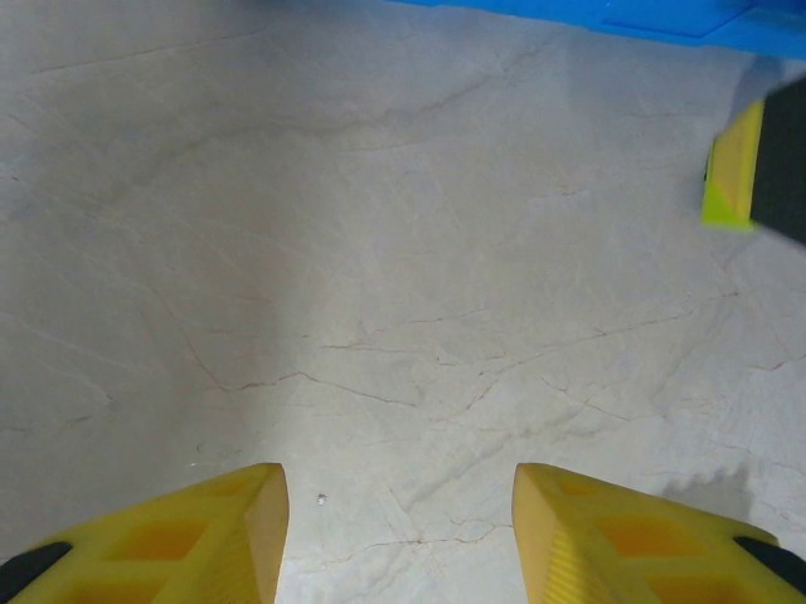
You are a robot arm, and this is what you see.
To be in line with the blue tray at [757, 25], the fingertips should slide 18.7 cm to the right.
The depth of the blue tray is 25.4 cm.
